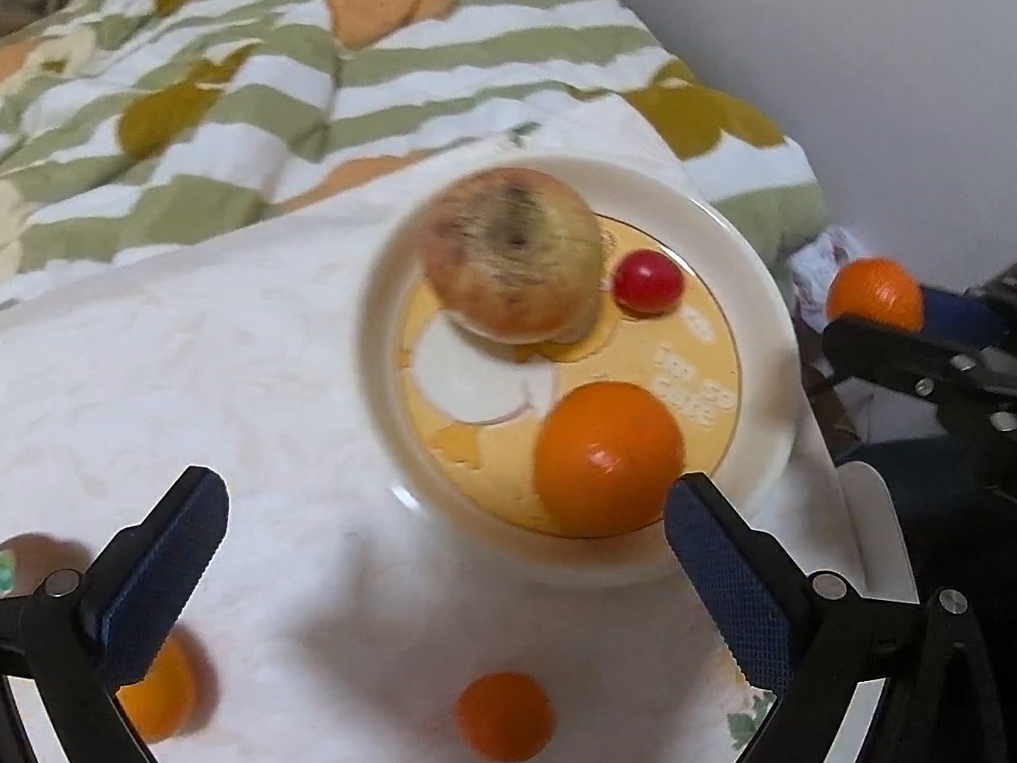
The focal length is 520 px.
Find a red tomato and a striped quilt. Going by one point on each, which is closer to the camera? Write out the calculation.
Red tomato: pixel (646, 281), depth ≈ 22.1 cm
Striped quilt: pixel (200, 99), depth ≈ 53.9 cm
Comparison: 22.1 < 53.9
Closer to the camera: red tomato
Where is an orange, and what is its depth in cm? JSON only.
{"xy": [609, 446], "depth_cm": 16.7}
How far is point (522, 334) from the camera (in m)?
0.20
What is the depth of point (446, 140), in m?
0.50
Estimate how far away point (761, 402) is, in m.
0.20
